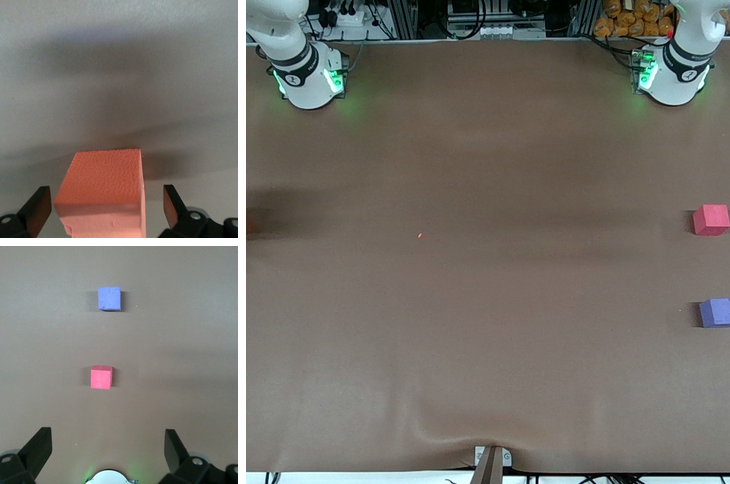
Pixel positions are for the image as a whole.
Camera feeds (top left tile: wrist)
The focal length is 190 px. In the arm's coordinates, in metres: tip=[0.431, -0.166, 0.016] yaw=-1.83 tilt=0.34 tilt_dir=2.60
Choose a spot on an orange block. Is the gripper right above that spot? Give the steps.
Orange block: at (102, 191)
Where the gripper would land: (107, 189)
Offset right in the picture ≈ 0.000 m
Offset up in the picture ≈ 0.021 m
Picture right, in the arm's axes = (cos(yaw), sin(yaw)) = (cos(-1.83), sin(-1.83)) = (-0.256, -0.967)
Picture up, in the arm's axes = (-sin(yaw), cos(yaw)) = (0.967, -0.256)
Move = offset right × picture right + offset up × picture up = 0.000 × (-0.256, -0.967) + 0.021 × (0.967, -0.256) = (0.020, -0.005) m
Target = tip + move = (0.431, -0.166) + (0.020, -0.005) = (0.451, -0.171) m
Length of the move = √(0.020² + (-0.005)²) = 0.021 m
Lined up (within 0.02 m)? 0.021 ≥ 0.02, so no
